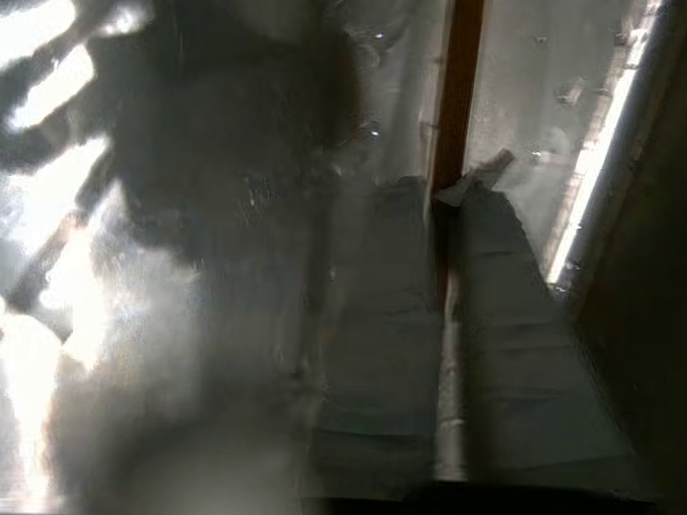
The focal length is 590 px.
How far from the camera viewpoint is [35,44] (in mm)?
136

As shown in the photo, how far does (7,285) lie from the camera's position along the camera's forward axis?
0.16 metres

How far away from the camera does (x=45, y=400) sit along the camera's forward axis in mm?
170

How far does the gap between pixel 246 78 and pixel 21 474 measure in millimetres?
129

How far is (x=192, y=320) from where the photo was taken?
0.17m

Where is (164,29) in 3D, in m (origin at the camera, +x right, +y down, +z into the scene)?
(-0.043, -0.056, 0.145)

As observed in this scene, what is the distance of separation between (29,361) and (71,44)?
0.277 ft

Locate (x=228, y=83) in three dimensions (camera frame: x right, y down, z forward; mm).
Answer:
(-30, -45, 154)

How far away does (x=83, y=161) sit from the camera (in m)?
0.15

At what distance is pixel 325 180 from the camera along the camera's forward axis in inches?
6.64

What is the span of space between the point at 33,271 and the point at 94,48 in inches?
2.31

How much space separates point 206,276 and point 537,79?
109mm

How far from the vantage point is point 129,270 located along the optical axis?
0.16 m

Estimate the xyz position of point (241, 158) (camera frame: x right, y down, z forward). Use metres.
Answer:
(-0.027, -0.027, 0.161)

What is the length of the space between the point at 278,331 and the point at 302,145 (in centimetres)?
5.7

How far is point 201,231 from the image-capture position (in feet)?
0.54

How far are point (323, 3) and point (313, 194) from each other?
2.01 inches

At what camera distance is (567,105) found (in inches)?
6.66
